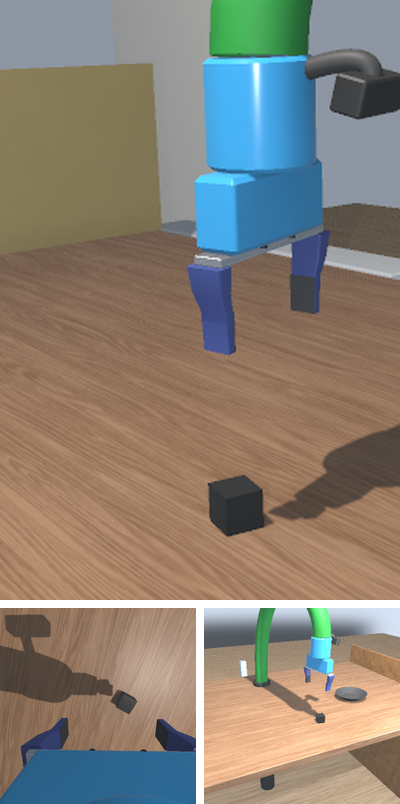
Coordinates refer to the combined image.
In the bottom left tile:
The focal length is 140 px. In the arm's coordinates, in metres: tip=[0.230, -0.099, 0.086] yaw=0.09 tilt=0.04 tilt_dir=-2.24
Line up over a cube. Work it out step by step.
Cube: at (125, 702)
Where the gripper would land: (109, 695)
Error right in the image ~ 0.029 m
Error up in the image ~ -0.005 m
Image right, in the arm's axes = (cos(yaw), sin(yaw)) = (cos(0.09), sin(0.09)) = (0.996, 0.090)
Image up, in the arm's axes = (-sin(yaw), cos(yaw)) = (-0.090, 0.996)
Move = error right * image right + error up * image up = 0.029 * (0.996, 0.090) + (-0.005) * (-0.090, 0.996) = (0.029, -0.002) m
New position = tip + move = (0.230, -0.099) + (0.029, -0.002) = (0.259, -0.101) m
Length of the move = sqrt(0.029**2 + (-0.002)**2) = 0.029 m
Already lined up (within 0.02 m)? 0.029 >= 0.02, so no
